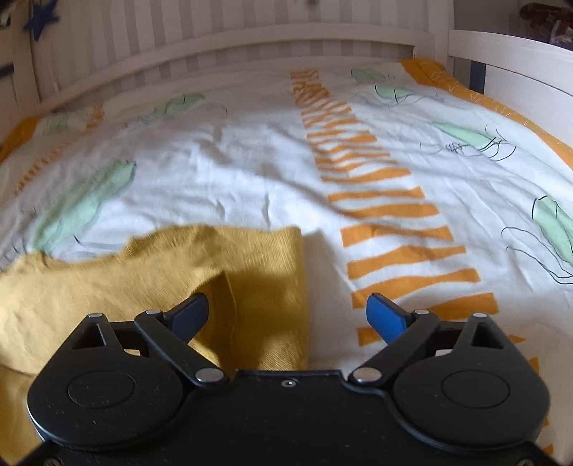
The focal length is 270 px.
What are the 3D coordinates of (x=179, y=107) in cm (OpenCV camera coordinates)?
(-32.8, -38.0, 68.5)

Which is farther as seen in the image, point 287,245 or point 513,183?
point 513,183

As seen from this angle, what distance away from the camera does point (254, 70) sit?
0.84 m

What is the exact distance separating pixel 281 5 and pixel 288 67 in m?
0.27

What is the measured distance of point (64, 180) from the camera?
426 mm

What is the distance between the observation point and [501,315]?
0.404 feet

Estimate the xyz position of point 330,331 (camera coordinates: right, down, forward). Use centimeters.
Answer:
(2.3, 5.5, 14.5)

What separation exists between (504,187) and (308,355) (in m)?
0.28

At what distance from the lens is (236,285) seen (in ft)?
0.54

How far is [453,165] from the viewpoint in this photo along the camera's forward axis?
27.6 centimetres

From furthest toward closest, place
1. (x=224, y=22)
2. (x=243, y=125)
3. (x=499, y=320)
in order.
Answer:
(x=224, y=22)
(x=243, y=125)
(x=499, y=320)

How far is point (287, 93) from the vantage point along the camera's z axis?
682 millimetres

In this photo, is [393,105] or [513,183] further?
[393,105]

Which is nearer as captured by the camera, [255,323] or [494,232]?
[255,323]

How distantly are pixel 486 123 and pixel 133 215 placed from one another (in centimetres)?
58.3

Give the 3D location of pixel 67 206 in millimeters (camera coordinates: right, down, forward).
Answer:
(-374, -48, 333)

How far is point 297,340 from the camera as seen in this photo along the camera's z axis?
0.439 ft

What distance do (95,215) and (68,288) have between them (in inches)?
5.48

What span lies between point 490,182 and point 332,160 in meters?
0.20

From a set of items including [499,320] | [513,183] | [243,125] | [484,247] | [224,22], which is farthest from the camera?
[224,22]

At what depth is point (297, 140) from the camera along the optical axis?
367 mm

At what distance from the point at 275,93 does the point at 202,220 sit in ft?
1.93

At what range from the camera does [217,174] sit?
29.7 centimetres
